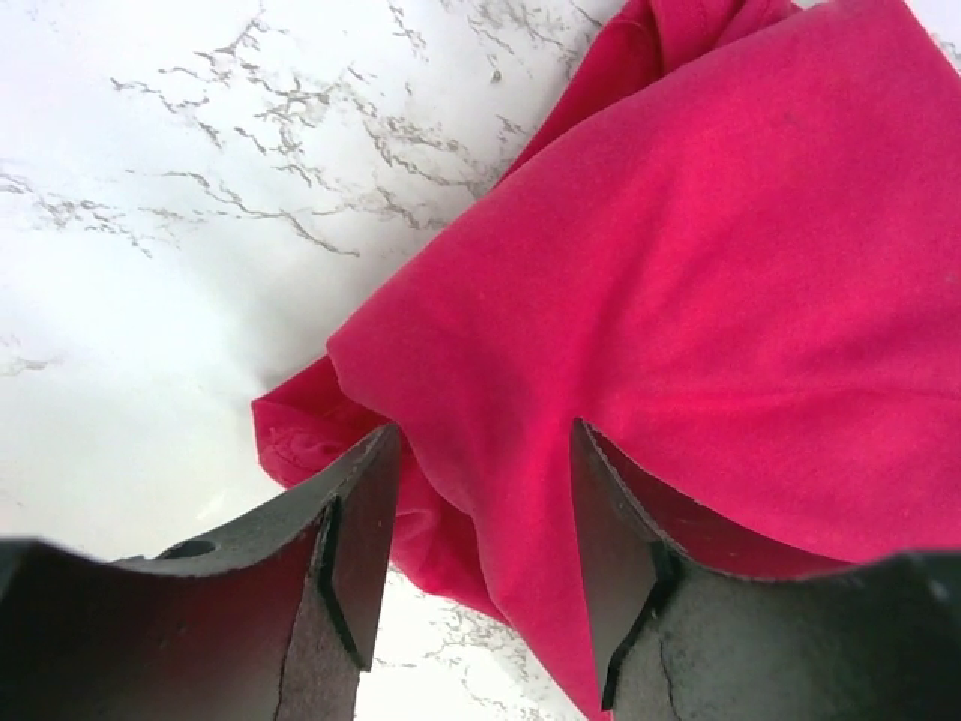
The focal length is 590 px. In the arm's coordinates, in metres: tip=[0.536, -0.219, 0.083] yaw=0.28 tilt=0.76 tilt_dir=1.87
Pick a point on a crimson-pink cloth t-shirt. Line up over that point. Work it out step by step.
Crimson-pink cloth t-shirt: pixel (721, 271)
Going straight down, the gripper lands at: (483, 425)
Offset right in the image ≈ 0.065 m
Offset up in the image ≈ 0.042 m
Image right, in the arm's axes = (cos(yaw), sin(yaw)) = (cos(0.28), sin(0.28)) = (0.961, 0.276)
Image up, in the arm's axes = (-sin(yaw), cos(yaw)) = (-0.276, 0.961)
Move = offset right × image right + offset up × image up = 0.065 × (0.961, 0.276) + 0.042 × (-0.276, 0.961) = (0.051, 0.058) m
Target = tip + move = (0.536, -0.219) + (0.051, 0.058) = (0.587, -0.161) m
Distance to move = √(0.051² + 0.058²) = 0.077 m
Lined up already (within 0.02 m)? 0.077 ≥ 0.02, so no
